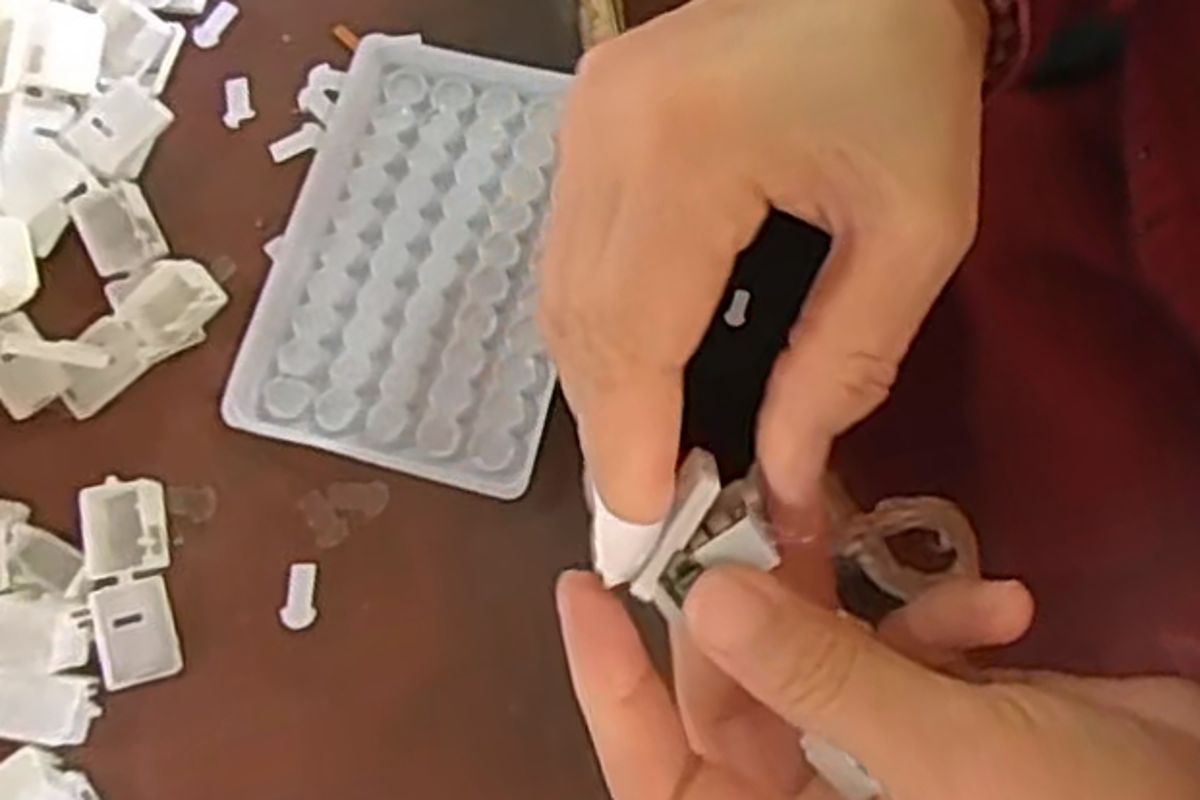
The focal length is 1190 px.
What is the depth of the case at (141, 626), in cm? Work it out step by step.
Endpoints: (123, 579), (146, 684)
Actual span ~ 3.0 cm
Span in the image = sqrt((146 - 123)**2 + (684 - 579)**2) = 107 px
Distance from the camera = focal length * actual span / span in the image = 1190 * 3.0 / 107 = 33.4 cm
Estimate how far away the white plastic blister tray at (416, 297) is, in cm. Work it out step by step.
Endpoints: (477, 55), (369, 463)
Actual span ~ 12.9 cm
Span in the image = sqrt((477 - 369)**2 + (463 - 55)**2) = 422 px
Distance from the camera = focal length * actual span / span in the image = 1190 * 12.9 / 422 = 36.4 cm
